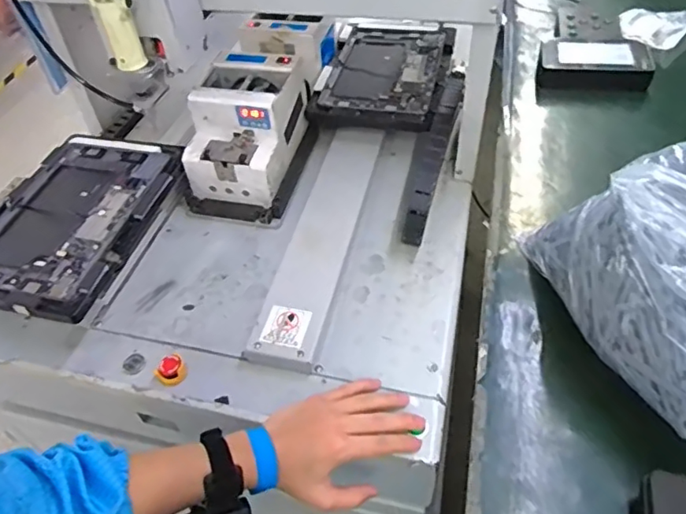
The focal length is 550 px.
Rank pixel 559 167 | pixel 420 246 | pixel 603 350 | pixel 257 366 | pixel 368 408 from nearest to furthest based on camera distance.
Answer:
pixel 603 350, pixel 368 408, pixel 257 366, pixel 420 246, pixel 559 167

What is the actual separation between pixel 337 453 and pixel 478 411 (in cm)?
14.0

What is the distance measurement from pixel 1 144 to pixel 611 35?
1971 mm

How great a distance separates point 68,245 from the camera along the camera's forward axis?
62.9cm

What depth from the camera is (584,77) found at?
2.761 ft

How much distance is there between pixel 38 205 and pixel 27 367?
209 mm

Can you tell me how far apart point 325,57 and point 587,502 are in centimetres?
71.6

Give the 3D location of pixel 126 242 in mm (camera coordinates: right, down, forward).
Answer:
(-265, -18, 662)

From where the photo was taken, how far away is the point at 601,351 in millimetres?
499

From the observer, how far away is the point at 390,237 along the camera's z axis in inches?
28.90

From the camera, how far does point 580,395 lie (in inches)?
22.07

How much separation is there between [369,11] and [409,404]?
1.492 ft

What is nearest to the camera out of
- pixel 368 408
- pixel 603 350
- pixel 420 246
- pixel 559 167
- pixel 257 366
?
pixel 603 350

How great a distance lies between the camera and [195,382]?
0.61 meters

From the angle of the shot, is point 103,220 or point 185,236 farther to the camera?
point 185,236

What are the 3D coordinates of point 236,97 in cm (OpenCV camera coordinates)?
(-13.7, -20.5, 69.2)

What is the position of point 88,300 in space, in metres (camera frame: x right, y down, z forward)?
(-0.274, 0.046, 0.585)

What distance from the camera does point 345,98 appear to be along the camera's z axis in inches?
31.75

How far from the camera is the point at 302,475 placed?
1.718ft

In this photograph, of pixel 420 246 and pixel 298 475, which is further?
pixel 420 246

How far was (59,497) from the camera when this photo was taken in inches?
16.39

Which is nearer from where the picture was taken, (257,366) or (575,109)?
(257,366)

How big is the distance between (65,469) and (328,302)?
0.32 meters
